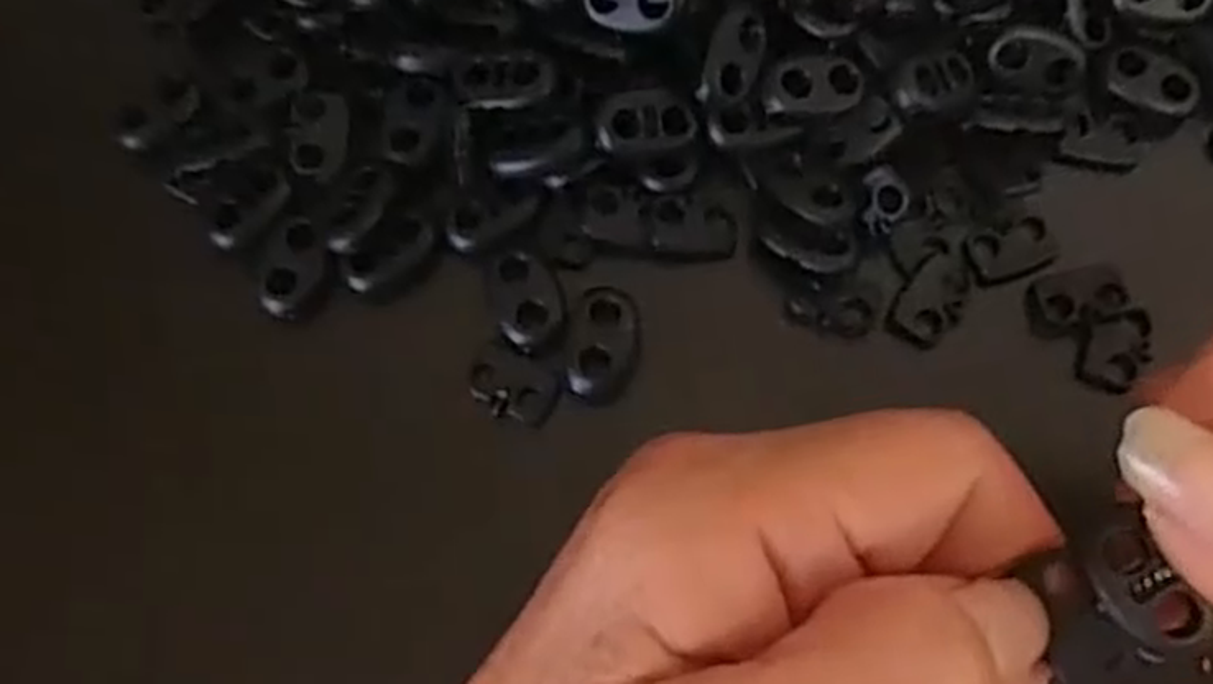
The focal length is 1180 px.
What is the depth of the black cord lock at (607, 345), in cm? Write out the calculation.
Opposite edges: (614, 288), (594, 405)
Actual size ≈ 2.4 cm
Size in the image = √((614 - 594)² + (405 - 288)²) = 119 px
Distance = focal length · actual size / size in the image = 1180 · 2.4 / 119 = 23.8 cm
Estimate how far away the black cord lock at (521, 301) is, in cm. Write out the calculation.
Opposite edges: (525, 252), (525, 353)
Actual size ≈ 2.0 cm
Size in the image = 353 - 252 = 101 px
Distance = focal length · actual size / size in the image = 1180 · 2.0 / 101 = 23.4 cm
